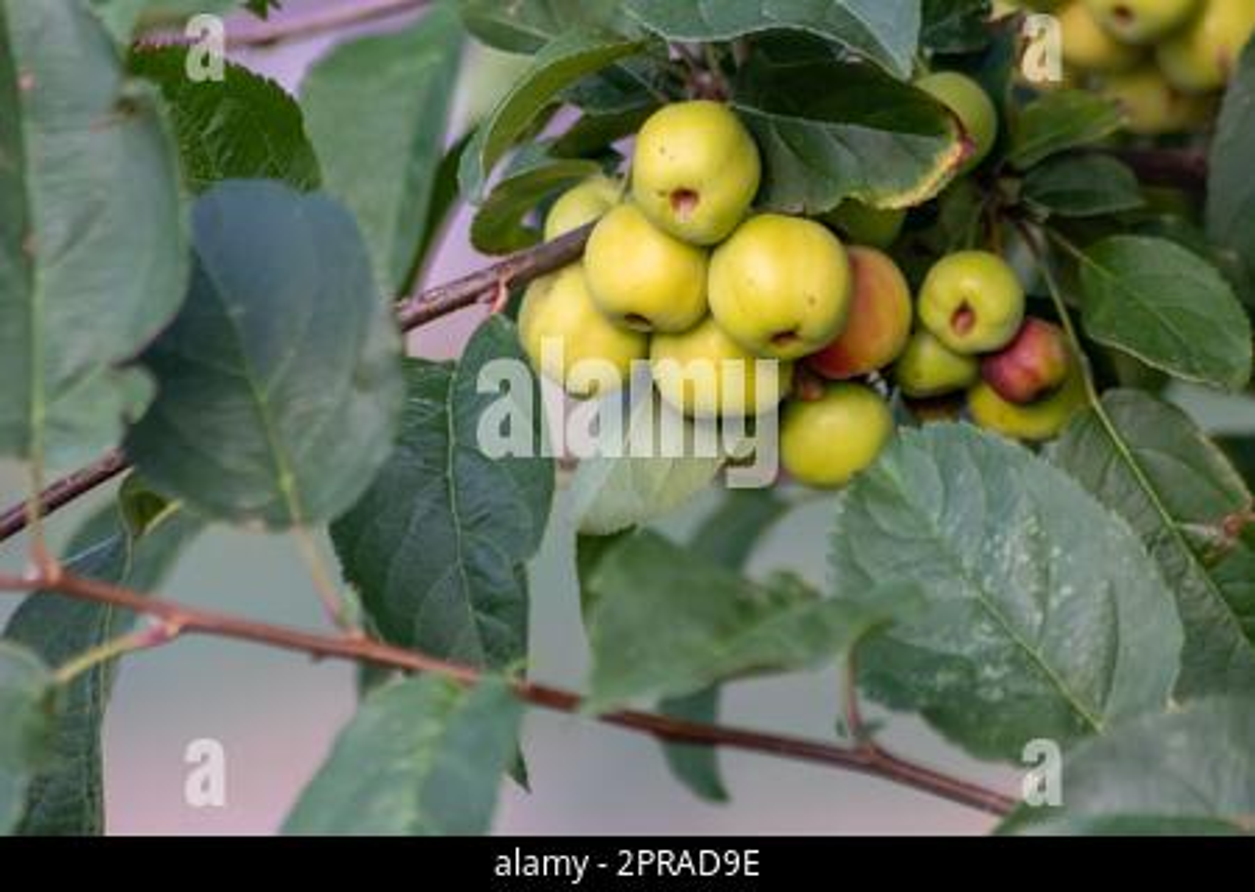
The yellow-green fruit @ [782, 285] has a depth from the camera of 0.678 m.
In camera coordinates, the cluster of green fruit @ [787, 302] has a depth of 0.680 m.
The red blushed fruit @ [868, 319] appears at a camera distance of 0.711 m.
